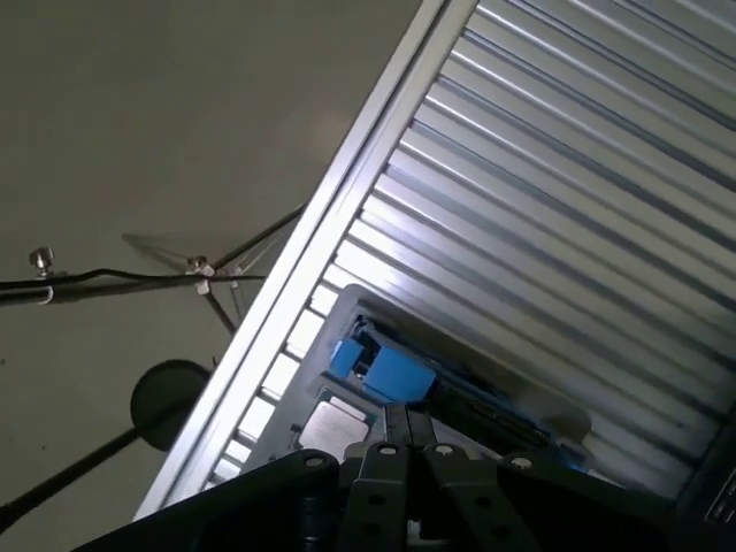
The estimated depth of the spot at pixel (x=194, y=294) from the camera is 114.5 cm.
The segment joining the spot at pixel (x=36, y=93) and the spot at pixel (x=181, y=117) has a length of 39.6 cm.
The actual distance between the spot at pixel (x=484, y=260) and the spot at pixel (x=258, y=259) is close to 84.8 cm.
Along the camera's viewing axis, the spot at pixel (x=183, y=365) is 111.5 cm out.
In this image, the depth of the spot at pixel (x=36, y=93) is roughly 117.6 cm.
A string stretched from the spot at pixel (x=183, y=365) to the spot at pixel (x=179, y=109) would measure 64.7 cm.
